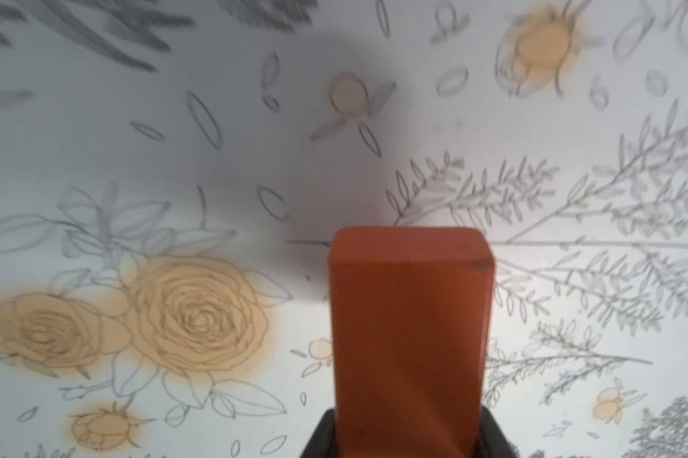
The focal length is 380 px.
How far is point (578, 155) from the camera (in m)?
0.105
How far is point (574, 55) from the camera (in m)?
0.094
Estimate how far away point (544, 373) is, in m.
0.139
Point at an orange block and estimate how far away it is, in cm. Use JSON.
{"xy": [412, 277], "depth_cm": 6.9}
